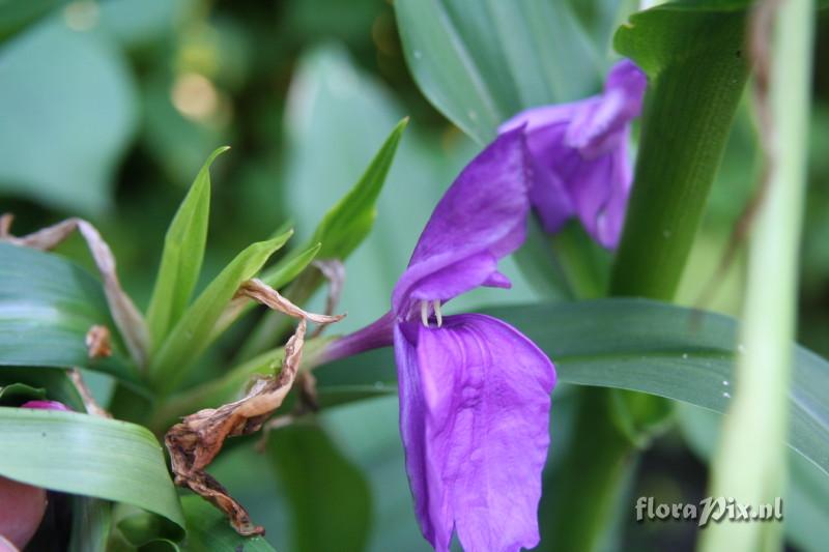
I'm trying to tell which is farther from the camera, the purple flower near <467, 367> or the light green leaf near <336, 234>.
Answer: The light green leaf is further away.
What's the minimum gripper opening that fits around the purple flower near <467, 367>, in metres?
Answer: 0.030 m, roughly.
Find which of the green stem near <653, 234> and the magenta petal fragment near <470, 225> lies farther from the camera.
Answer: The green stem sits farther back.
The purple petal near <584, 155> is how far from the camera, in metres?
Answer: Looks like 0.222 m.
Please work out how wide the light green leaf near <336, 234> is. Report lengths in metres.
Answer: 0.007 m wide.
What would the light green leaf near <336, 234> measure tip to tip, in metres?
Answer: Looks like 0.043 m.
